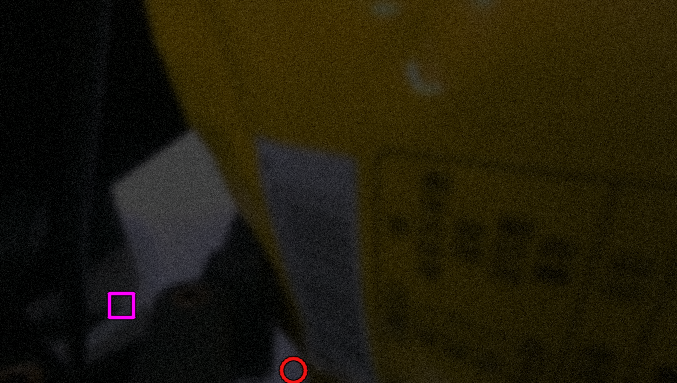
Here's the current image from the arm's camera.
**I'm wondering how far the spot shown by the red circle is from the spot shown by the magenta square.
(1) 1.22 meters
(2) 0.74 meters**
(1) 1.22 meters

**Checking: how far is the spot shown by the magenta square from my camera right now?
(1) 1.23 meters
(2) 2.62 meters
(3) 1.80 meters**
(1) 1.23 meters

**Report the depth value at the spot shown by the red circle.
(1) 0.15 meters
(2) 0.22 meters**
(2) 0.22 meters

